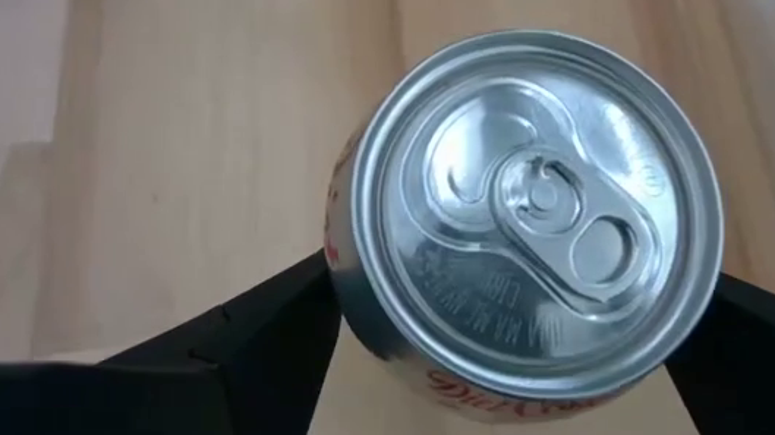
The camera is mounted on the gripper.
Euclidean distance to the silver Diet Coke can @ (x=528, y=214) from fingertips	4 centimetres
